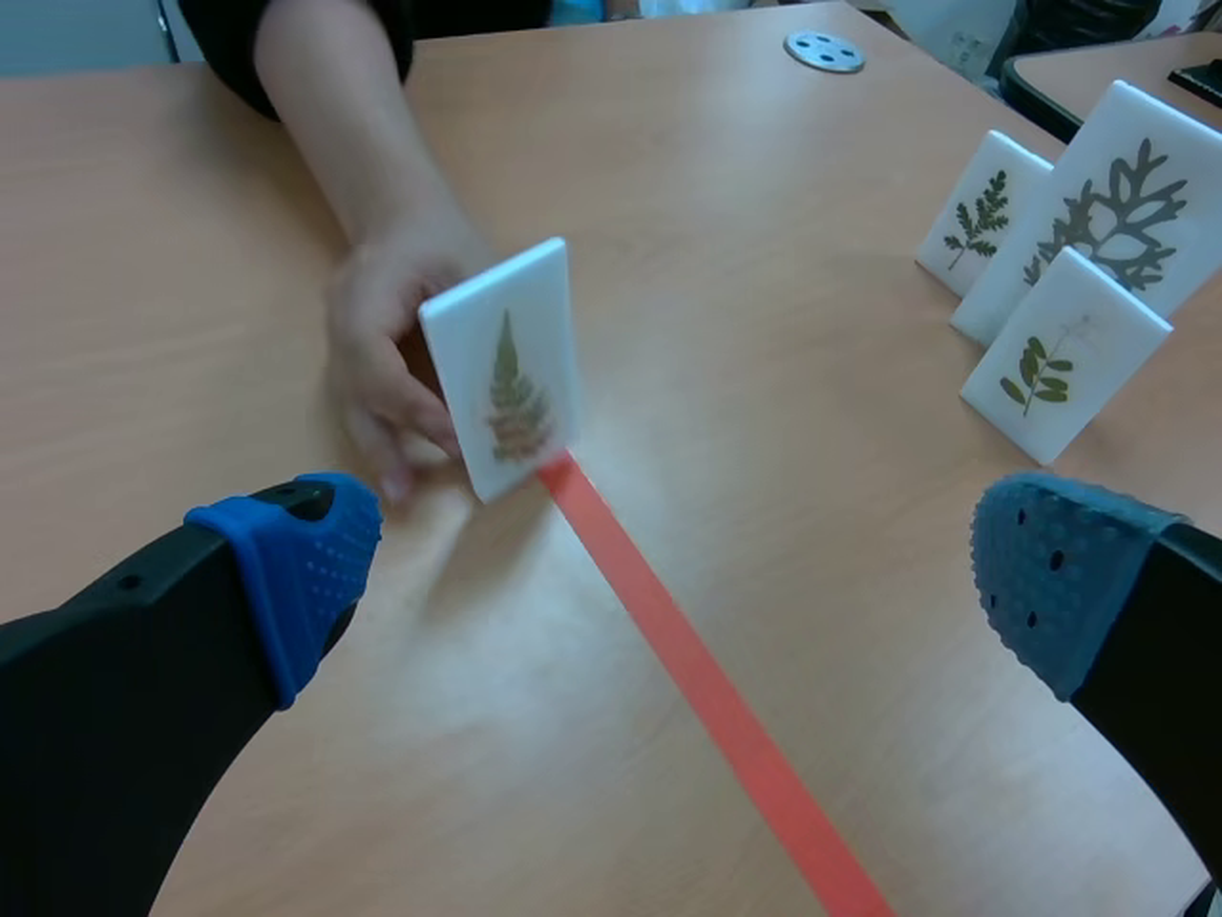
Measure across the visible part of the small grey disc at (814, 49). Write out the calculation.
Physical span ≈ 7.4 cm
Edges: (784, 42), (863, 62)
Span in the image = √((863 − 784)² + (62 − 42)²) = 81 px
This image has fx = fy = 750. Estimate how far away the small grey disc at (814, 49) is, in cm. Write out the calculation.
Distance from the camera = focal length × physical span / span in the image = 750 × 7.4 / 81 = 68.5 cm
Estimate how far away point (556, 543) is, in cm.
32.0
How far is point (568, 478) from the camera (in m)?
0.34
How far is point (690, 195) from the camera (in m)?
0.50
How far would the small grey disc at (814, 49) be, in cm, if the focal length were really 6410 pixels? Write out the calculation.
Distance from the camera = focal length × physical span / span in the image = 6410 × 7.4 / 81 = 585.6 cm
